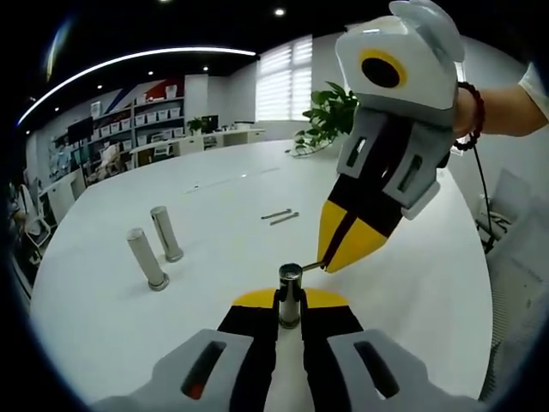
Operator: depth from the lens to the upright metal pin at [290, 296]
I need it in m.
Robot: Around 0.107 meters
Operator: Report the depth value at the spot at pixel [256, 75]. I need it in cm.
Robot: Around 347.1 centimeters
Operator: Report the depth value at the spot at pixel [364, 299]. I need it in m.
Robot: Around 0.145 meters
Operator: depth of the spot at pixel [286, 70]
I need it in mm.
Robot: Around 2859 millimeters
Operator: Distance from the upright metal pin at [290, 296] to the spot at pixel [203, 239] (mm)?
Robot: Around 161 millimeters
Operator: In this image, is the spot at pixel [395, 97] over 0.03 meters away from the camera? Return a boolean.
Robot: True
